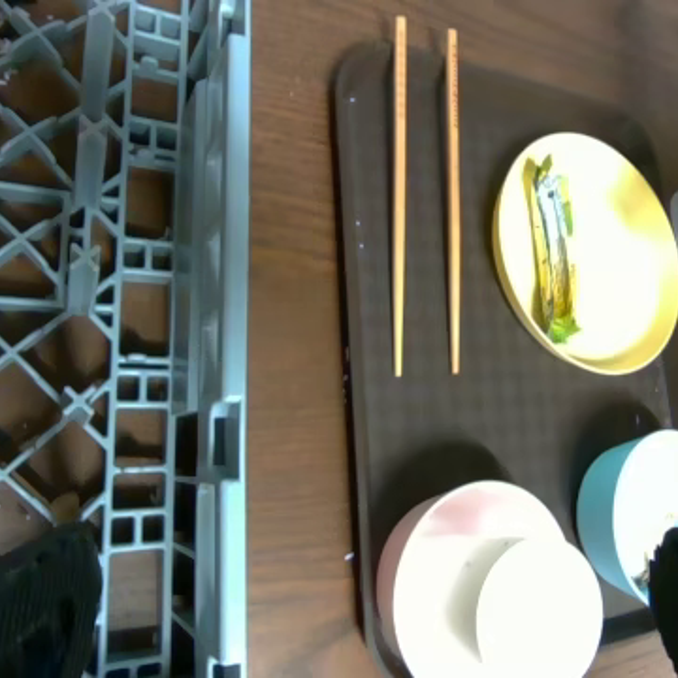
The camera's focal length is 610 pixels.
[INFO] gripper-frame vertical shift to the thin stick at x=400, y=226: Down by 0.036 m
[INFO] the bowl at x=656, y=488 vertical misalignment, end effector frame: Down by 0.210 m
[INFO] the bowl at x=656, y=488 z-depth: 0.427 m
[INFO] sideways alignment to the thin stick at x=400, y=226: Right by 0.015 m
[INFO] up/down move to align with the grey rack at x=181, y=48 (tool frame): Up by 0.069 m
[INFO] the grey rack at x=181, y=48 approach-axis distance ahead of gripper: 0.300 m
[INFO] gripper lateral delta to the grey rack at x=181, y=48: Left by 0.108 m
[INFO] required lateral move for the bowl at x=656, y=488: Right
